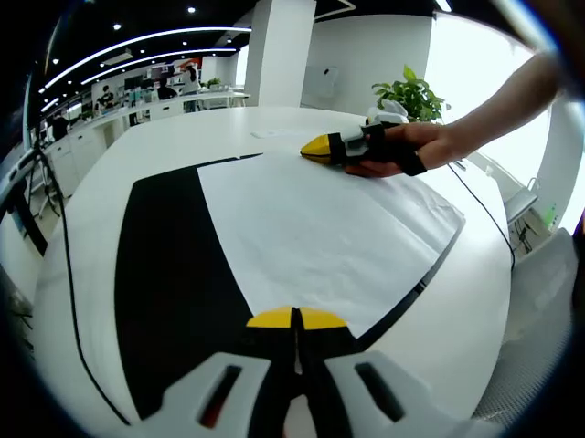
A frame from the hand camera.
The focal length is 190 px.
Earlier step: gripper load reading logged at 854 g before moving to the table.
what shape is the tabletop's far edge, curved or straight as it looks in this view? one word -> Curved
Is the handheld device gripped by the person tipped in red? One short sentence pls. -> No, its tip is yellow.
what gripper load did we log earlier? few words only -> 854 g
What is the distance between the camera and point (289, 270)? (in centimeters) Roughly is fine. Format: JSON -> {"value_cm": 15}
Does point (420, 300) lie beyond 30 cm of the camera? Format: JSON -> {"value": false}
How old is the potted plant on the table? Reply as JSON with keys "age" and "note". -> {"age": null, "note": "can't tell the plant's age from a photo"}
